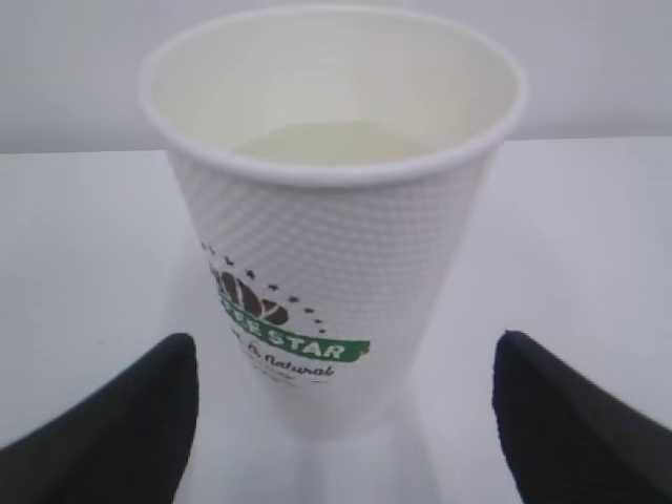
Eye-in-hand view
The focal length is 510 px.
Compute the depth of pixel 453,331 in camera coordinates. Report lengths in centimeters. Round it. 20 centimetres
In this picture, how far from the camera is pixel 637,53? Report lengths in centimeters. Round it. 32 centimetres
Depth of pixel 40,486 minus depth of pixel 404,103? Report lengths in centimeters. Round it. -10 centimetres
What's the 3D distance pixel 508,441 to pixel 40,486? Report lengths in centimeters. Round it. 8 centimetres
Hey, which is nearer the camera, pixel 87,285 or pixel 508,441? pixel 508,441
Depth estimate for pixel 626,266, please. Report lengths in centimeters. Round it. 23 centimetres
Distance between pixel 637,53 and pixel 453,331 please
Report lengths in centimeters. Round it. 24 centimetres
